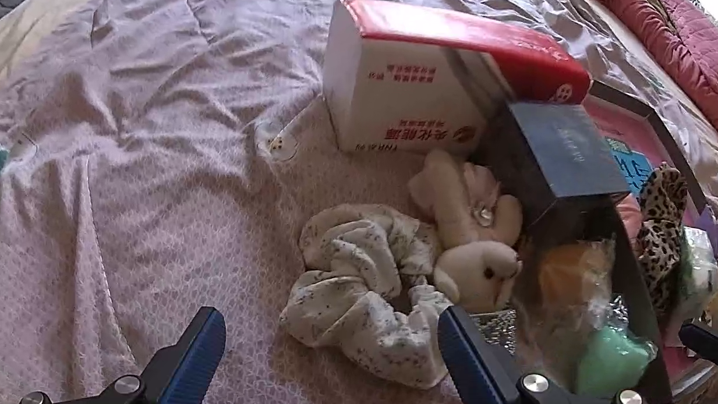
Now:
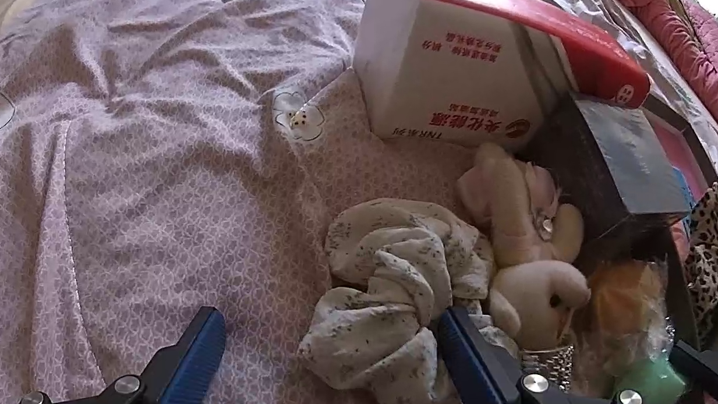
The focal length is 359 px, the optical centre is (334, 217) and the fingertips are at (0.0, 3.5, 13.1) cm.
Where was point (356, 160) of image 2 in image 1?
[324, 174]
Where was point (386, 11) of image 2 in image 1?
[340, 48]
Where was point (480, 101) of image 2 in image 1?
[425, 115]
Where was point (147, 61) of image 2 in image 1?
[148, 102]
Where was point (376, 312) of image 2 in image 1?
[329, 282]
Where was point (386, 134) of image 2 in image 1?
[350, 149]
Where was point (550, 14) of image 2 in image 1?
[487, 31]
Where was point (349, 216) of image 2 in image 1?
[316, 219]
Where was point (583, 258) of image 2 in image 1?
[525, 239]
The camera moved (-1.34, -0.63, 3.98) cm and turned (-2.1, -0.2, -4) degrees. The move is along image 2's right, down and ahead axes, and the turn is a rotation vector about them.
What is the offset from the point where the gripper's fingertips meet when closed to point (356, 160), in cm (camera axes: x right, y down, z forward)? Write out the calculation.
Match in image 1: (324, 174)
Lens distortion: small
With the camera's turn undone = (324, 174) rotated by (2.1, 0.2, 4) degrees = (329, 160)
Shift in x = 329 - 356 = -27 px
Pixels from centre = 329 - 334 = -5 px
Depth = (focal length × move right - pixels from centre × move ahead) / shift = (359 × (-1.34) - (-5) × 3.98) / (-27) = (-481.06 - (-19.9)) / (-27) = -461.16 / (-27) = 17.1 cm
Right of the camera = (x - centre x) × depth / focal length = (356 - 334) × 17.1 / 359 = 1.0 cm
Down from the camera = (y - centre y) × depth / focal length = (160 - 217) × 17.1 / 359 = -2.7 cm
Offset = (right, down, depth) - fingertips = (1.0, -2.7, 17.1) - (0.0, 3.5, 13.1) = (1.0, -6.2, 4.0) cm
Is that point where the fingertips would close? no
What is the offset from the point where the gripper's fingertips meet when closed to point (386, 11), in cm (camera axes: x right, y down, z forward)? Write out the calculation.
Match in image 1: (340, 48)
Lens distortion: too large to triangulate
Depth ≈ 15.5 cm
Right of the camera ≈ 2.6 cm
Down from the camera ≈ -10.2 cm
Offset = (right, down, depth) - fingertips = (2.6, -10.2, 15.5) - (0.0, 3.5, 13.1) = (2.6, -13.7, 2.4) cm
Is that point where the fingertips would close? no
